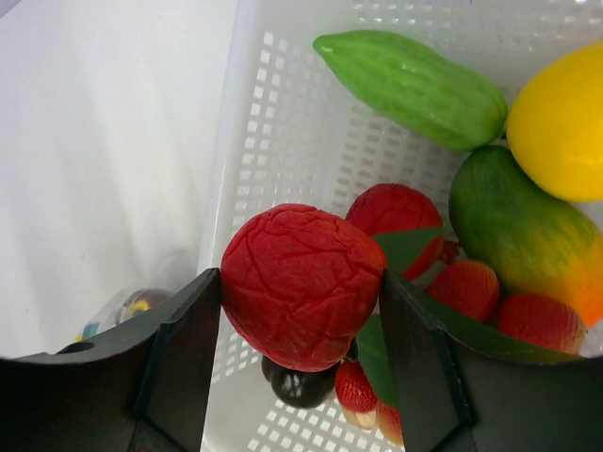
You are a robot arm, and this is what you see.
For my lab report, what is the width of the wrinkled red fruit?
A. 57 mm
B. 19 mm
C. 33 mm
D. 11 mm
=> A. 57 mm
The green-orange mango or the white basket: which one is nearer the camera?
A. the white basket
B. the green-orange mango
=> B. the green-orange mango
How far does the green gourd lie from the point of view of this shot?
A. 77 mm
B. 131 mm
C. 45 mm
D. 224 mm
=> D. 224 mm
